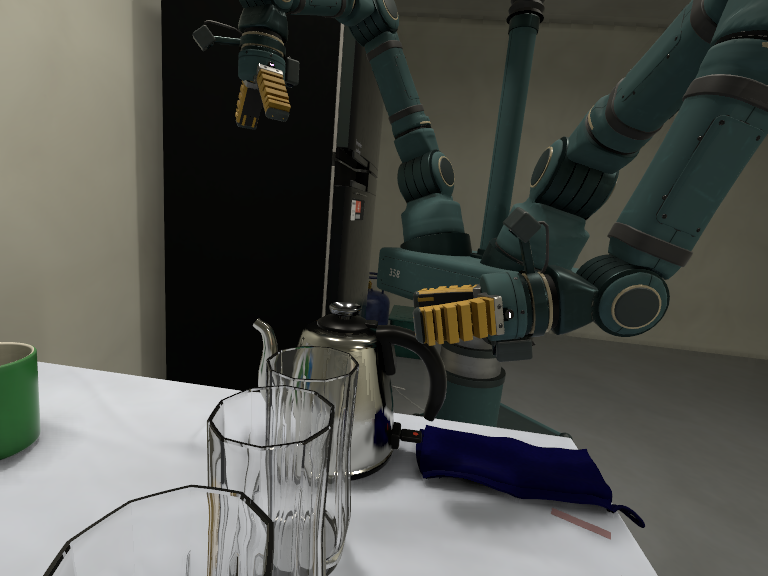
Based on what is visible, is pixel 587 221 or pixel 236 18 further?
pixel 587 221

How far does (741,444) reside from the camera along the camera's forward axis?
2.052 m

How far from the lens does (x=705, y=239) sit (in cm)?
352.2

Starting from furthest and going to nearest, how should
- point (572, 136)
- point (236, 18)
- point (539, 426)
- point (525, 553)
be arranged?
1. point (236, 18)
2. point (539, 426)
3. point (572, 136)
4. point (525, 553)

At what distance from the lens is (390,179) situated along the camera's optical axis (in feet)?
12.283

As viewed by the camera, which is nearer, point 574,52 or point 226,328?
point 226,328

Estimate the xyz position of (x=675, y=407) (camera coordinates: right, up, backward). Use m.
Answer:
(1.796, -0.736, -2.427)

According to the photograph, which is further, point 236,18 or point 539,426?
point 236,18

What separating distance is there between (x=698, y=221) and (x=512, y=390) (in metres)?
2.277

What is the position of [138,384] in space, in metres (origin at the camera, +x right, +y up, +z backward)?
(-0.341, -0.134, -0.546)

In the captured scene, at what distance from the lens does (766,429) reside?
2248 mm

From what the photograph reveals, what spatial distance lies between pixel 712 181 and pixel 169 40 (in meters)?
1.500

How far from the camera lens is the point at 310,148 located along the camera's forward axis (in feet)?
4.140

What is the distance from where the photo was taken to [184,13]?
1232 mm

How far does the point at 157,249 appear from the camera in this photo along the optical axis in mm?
1511

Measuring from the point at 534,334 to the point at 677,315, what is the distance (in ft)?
13.697

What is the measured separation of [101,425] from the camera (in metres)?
0.445

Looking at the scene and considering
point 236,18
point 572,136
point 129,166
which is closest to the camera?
point 572,136

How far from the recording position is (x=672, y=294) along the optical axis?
3.637 meters

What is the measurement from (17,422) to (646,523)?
1.819 m

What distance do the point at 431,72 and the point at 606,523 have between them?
383.7 centimetres

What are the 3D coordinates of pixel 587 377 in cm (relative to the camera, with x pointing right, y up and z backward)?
(143.9, -63.3, -278.5)

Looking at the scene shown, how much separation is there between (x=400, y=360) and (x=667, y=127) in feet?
10.064
